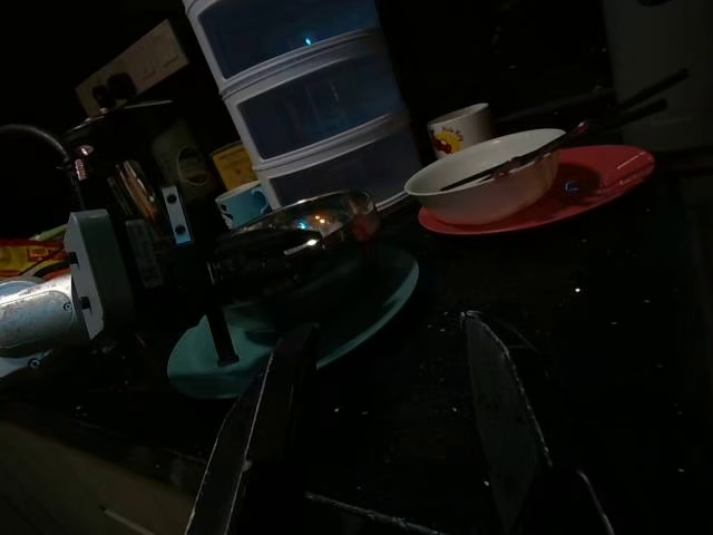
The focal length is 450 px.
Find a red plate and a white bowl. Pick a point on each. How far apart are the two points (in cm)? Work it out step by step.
Red plate: at (595, 175), depth ≈ 40.7 cm
White bowl: at (484, 201), depth ≈ 38.2 cm
Difference across the image ≈ 11.2 cm
Depth difference = 40.7 - 38.2 = 2.5 cm
Total distance = √(difference across the image² + depth difference²) = √(11.2² + 2.5²) = 11.5 cm
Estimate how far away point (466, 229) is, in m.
0.407
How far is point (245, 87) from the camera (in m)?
0.541
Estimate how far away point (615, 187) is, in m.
0.366
